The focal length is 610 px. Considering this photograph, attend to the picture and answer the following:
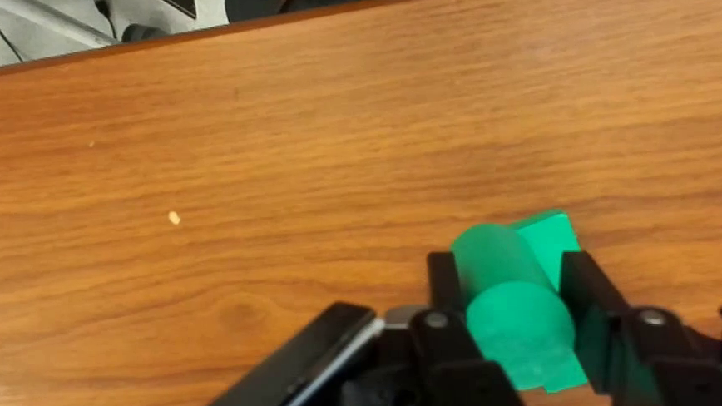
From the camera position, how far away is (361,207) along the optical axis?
0.829 ft

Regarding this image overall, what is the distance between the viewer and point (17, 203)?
0.285 meters

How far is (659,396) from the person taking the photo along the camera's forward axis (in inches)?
3.63

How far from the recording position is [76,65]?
10.84 inches

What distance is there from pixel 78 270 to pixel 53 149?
5.4 centimetres

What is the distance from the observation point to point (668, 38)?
0.225 m

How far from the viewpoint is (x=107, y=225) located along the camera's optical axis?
0.276 metres

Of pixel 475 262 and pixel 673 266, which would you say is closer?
pixel 475 262

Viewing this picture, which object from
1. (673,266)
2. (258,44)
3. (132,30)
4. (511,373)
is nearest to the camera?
(511,373)

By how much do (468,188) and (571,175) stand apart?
0.041m

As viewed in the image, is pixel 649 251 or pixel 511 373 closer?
pixel 511 373

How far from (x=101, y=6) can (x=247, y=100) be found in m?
0.898

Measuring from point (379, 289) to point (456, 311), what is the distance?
4.93 inches

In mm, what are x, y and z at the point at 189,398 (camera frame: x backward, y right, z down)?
(-273, -75, 86)

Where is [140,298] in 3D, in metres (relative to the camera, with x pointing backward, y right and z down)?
(-0.275, -0.095, 0.042)

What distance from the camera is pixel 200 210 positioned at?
0.267 meters

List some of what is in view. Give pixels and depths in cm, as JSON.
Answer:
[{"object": "green cylinder", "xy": [520, 324], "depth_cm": 14.4}]

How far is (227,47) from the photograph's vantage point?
0.261 meters
